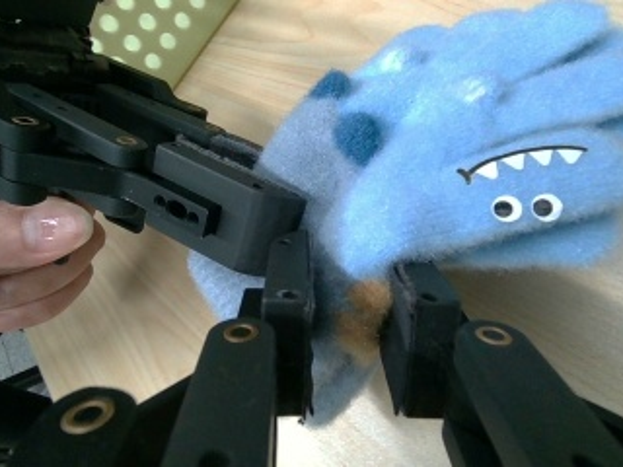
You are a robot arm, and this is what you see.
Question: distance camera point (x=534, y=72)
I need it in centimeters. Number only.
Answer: 8.7

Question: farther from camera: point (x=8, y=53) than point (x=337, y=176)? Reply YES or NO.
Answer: YES

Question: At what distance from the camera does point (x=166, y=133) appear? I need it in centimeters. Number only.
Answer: 14.4

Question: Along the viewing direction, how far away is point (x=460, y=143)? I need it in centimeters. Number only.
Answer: 8.5

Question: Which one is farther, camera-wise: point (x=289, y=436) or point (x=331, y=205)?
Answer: point (x=289, y=436)

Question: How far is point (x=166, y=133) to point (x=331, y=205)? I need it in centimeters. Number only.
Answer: 7.6

